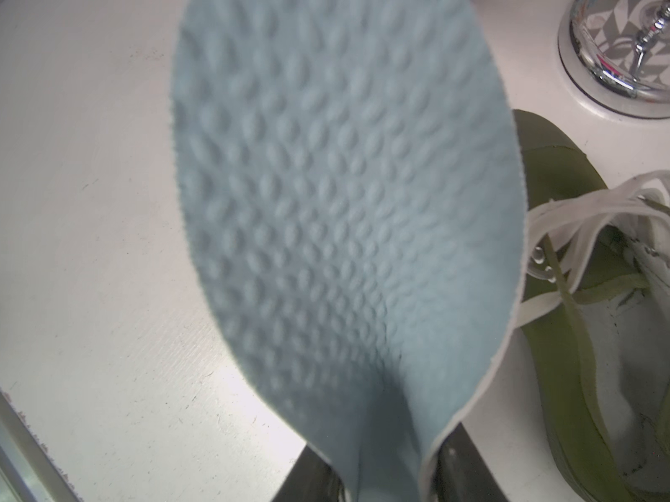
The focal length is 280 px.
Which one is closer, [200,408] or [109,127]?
[200,408]

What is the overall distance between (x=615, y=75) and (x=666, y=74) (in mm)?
36

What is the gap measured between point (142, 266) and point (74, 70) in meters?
0.23

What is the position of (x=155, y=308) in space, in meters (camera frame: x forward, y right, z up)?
(0.245, -0.146, -0.044)

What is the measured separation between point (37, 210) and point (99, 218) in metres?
0.06

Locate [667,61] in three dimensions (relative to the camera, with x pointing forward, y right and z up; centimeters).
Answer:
(21.4, 27.7, 14.9)

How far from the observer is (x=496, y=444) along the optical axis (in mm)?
186

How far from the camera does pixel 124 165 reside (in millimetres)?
287

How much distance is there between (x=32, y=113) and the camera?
0.32m

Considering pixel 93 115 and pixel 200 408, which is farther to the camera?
pixel 93 115

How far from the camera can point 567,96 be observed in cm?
24.5

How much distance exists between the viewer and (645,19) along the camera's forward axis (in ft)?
0.71

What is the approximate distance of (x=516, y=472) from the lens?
179 mm

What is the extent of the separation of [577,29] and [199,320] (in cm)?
40.7

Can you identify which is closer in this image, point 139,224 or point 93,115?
point 139,224

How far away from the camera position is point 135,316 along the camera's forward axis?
0.805 feet

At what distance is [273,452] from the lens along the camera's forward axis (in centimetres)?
20.4

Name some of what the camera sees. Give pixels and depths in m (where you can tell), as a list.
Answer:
- worktop [78, 217]: 0.278 m
- green shoe [552, 165]
